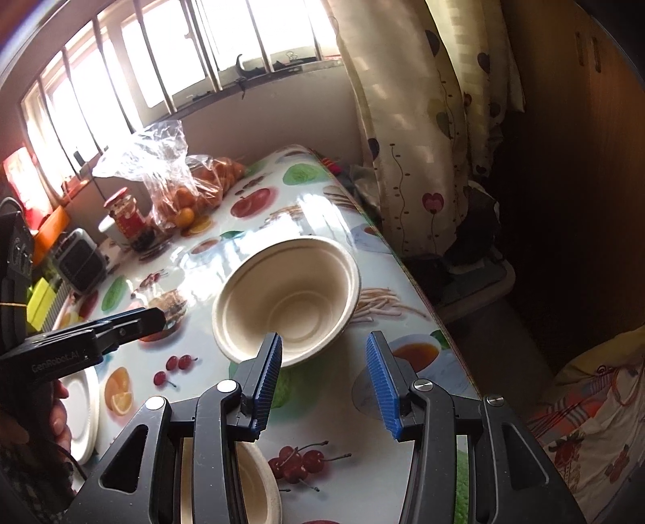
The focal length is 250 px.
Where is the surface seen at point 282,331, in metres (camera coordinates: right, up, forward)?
(-0.037, -0.054, 0.230)

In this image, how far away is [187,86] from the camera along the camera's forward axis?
1.563 ft

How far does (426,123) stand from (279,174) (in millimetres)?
296

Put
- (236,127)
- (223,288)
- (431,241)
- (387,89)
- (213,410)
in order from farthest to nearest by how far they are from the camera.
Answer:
(236,127), (431,241), (387,89), (223,288), (213,410)

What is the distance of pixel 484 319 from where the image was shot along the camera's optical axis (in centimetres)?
78.3

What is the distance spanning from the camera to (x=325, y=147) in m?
0.638

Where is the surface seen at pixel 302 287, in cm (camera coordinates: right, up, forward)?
(-2.0, -1.3, 24.8)

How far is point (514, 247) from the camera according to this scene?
64.5cm

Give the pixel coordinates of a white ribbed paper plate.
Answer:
[81,407]

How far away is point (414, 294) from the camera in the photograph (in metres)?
0.227

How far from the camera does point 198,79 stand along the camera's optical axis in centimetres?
48.2

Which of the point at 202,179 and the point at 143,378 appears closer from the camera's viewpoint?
the point at 143,378

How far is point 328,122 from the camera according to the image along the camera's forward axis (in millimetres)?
589

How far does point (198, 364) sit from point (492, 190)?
93.9cm

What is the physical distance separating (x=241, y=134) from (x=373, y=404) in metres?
0.660

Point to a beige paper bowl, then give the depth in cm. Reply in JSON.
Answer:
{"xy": [288, 294], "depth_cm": 25.1}

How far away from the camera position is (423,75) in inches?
11.12

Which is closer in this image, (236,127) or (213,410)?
(213,410)

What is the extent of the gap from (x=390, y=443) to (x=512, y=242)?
0.817m

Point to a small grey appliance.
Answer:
(81, 258)
